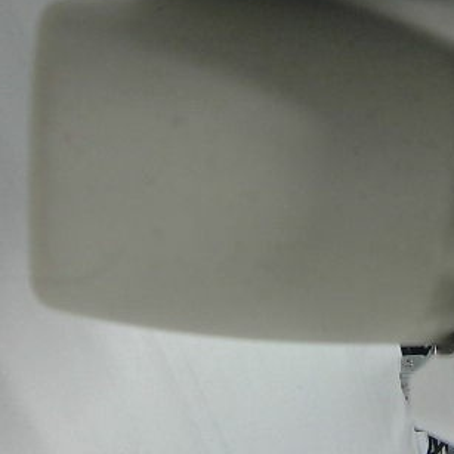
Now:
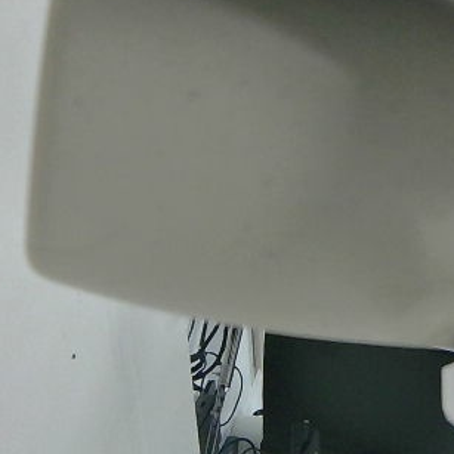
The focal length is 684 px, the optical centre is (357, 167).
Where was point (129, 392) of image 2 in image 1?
out of view
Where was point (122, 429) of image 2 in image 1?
out of view
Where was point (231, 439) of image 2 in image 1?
out of view
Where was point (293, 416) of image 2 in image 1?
out of view
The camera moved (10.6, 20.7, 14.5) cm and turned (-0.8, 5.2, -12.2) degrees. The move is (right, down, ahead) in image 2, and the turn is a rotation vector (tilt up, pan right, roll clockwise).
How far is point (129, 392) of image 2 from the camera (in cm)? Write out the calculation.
Match in image 1: out of view, so can't triangulate
Estimated depth ~ 59.1 cm
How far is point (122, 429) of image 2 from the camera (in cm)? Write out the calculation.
Match in image 1: out of view, so can't triangulate
Estimated depth ~ 58.5 cm
